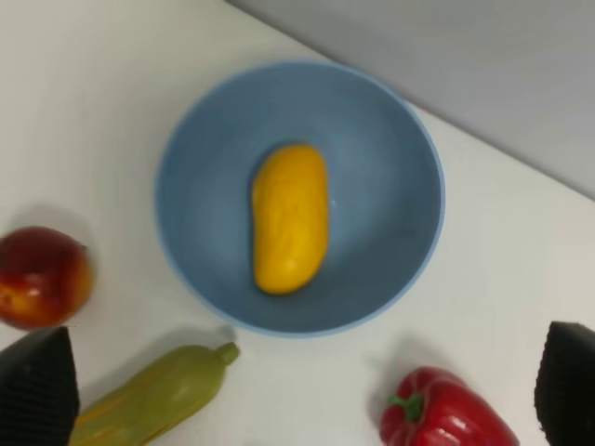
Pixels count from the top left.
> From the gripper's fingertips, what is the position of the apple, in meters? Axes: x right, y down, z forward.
(-0.174, 0.000, 0.265)
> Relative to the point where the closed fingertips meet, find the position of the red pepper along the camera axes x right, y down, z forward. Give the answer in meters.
(0.082, 0.084, 0.232)
